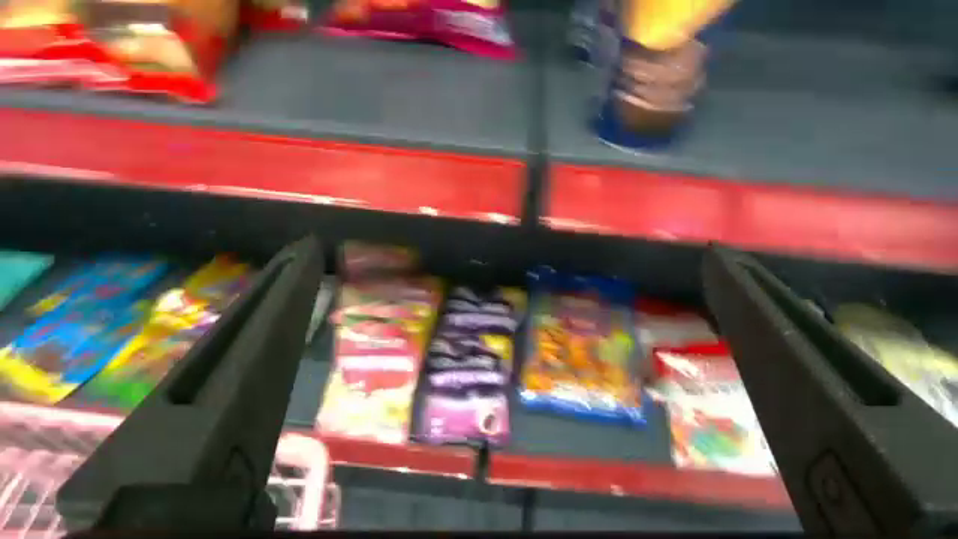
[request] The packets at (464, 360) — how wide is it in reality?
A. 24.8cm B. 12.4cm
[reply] B
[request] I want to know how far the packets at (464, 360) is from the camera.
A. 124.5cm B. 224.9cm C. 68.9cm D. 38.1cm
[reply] C
